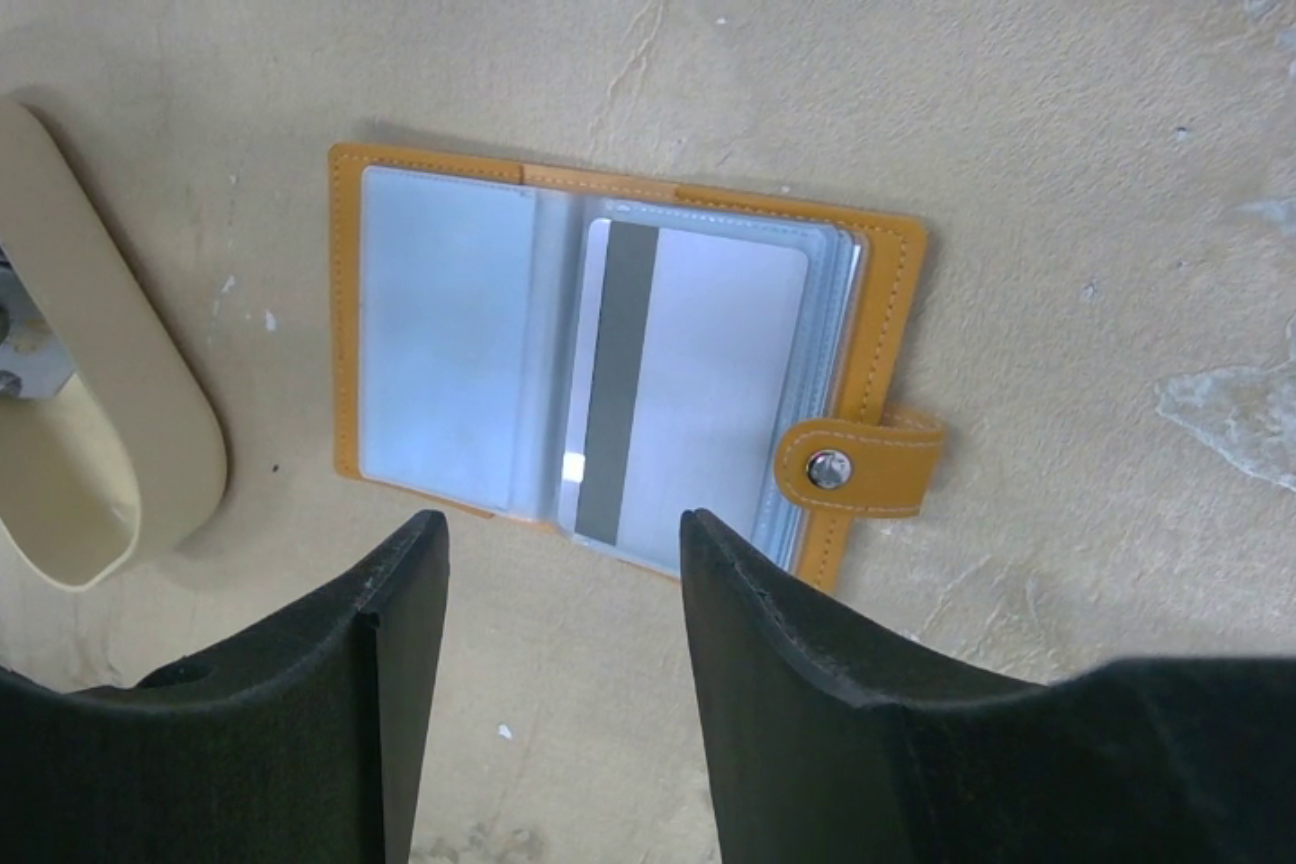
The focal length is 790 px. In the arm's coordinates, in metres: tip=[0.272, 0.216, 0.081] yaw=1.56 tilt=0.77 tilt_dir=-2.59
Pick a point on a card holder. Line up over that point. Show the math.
Card holder: pixel (605, 332)
Where the gripper would land: (669, 451)
Offset right in the image ≈ -0.017 m
Offset up in the image ≈ 0.029 m
Image right, in the arm's axes = (cos(yaw), sin(yaw)) = (cos(1.56), sin(1.56)) = (0.011, 1.000)
Image up, in the arm's axes = (-sin(yaw), cos(yaw)) = (-1.000, 0.011)
Move = offset right * image right + offset up * image up = -0.017 * (0.011, 1.000) + 0.029 * (-1.000, 0.011) = (-0.029, -0.017) m
Target = tip + move = (0.272, 0.216) + (-0.029, -0.017) = (0.243, 0.199) m
Length of the move = sqrt((-0.029)^2 + (-0.017)^2) = 0.034 m
Already lined up (within 0.02 m)? 0.034 >= 0.02, so no
